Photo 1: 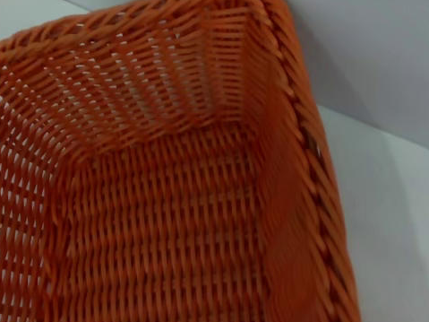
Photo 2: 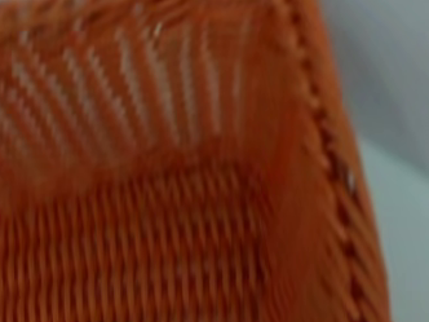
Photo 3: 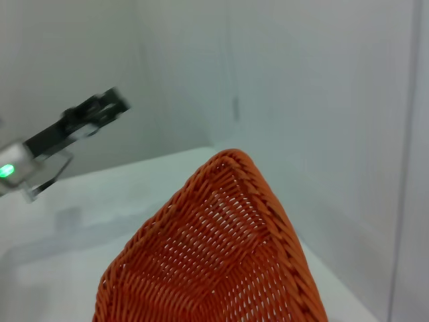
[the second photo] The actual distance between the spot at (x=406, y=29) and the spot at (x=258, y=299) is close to 0.119 metres.
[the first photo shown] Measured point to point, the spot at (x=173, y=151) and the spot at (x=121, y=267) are 0.080 metres apart.
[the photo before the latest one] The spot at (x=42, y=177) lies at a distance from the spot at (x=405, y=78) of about 0.172 metres.
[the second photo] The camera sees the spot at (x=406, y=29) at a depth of 0.292 metres.
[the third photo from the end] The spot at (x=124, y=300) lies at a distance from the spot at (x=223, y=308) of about 0.059 metres.
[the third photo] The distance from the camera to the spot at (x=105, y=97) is 0.573 metres.
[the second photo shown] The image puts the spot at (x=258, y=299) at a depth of 0.316 metres.
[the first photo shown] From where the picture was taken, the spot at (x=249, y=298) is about 0.290 metres away.
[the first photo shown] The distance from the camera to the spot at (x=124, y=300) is 0.310 metres.
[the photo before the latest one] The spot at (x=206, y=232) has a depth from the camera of 0.341 metres.
